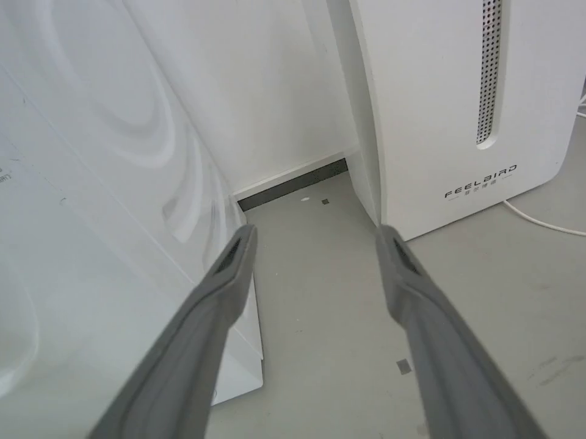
The washing machine at column 74, row 182 and the white FEELBIRD appliance at column 470, row 110 are 19.4 inches apart.
Of the white FEELBIRD appliance at column 470, row 110 and the washing machine at column 74, row 182, the camera is farther from the white FEELBIRD appliance.
Measured from the camera, pixel column 54, row 211 is 9.2 inches away.
